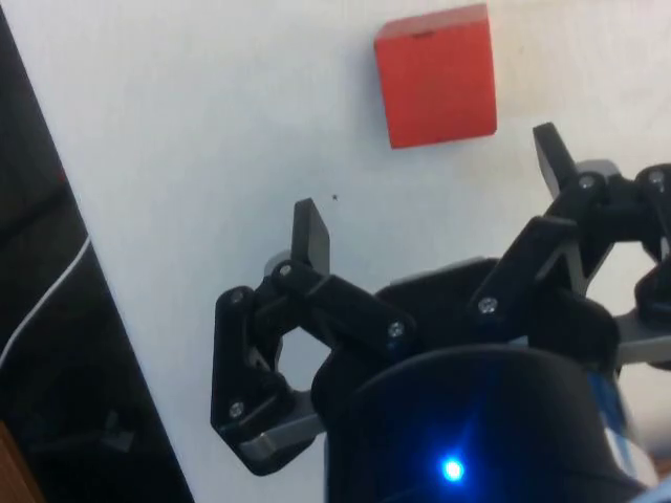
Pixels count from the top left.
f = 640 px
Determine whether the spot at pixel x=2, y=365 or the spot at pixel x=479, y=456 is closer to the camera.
the spot at pixel x=479, y=456
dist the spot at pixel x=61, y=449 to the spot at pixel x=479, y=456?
1.789 meters
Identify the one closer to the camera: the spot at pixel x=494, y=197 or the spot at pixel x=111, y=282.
the spot at pixel x=494, y=197
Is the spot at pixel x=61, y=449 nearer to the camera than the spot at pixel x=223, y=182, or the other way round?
the spot at pixel x=223, y=182
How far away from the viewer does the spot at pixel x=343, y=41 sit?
0.326 meters
